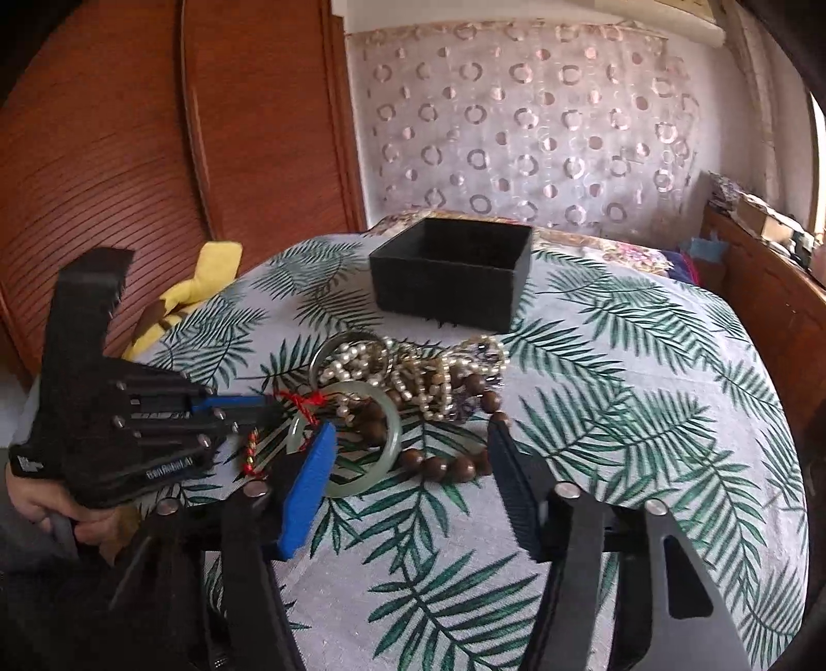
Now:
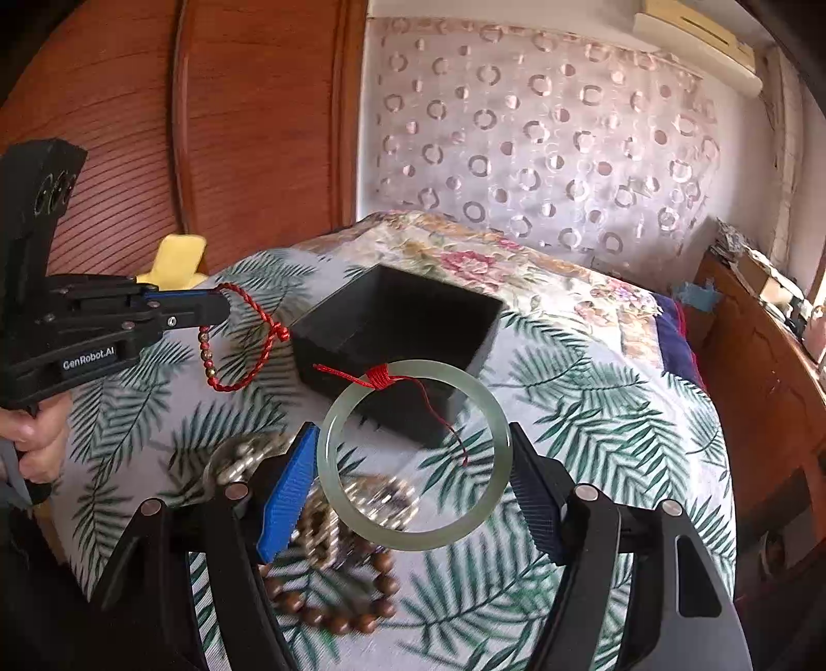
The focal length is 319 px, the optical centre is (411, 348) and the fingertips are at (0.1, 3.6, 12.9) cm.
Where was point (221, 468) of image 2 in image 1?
[324, 365]
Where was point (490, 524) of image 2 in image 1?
[567, 376]
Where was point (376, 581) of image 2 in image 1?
[489, 422]
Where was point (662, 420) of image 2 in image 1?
[683, 310]
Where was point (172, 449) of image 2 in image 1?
[263, 376]
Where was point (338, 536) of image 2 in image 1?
[450, 384]
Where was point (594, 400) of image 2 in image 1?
[622, 298]
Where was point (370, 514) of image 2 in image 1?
[473, 364]
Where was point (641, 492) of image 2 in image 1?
[680, 353]
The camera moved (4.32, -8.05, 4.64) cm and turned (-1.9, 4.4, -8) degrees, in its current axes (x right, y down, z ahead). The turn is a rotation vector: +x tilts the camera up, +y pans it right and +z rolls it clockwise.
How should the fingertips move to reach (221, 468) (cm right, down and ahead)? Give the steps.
Match in image 1: (324, 365)
Lens distortion: too large to triangulate
Depth by eye ≈ 16.7 cm
Right of the camera ≈ -12.2 cm
Down from the camera ≈ 7.7 cm
Offset = (right, down, depth) − fingertips = (-12.2, 7.7, 16.7) − (0.1, 3.6, 12.9) = (-12.3, 4.1, 3.8) cm
Would closing now pinch that exact spot? no
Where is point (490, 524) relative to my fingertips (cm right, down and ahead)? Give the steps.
Match in image 1: (567, 376)
Lens distortion: too large to triangulate
Depth by eye ≈ 17.0 cm
Right of the camera ≈ 4.8 cm
Down from the camera ≈ 10.8 cm
Offset = (right, down, depth) − fingertips = (4.8, 10.8, 17.0) − (0.1, 3.6, 12.9) = (4.7, 7.2, 4.1) cm
Would closing now pinch that exact spot? no
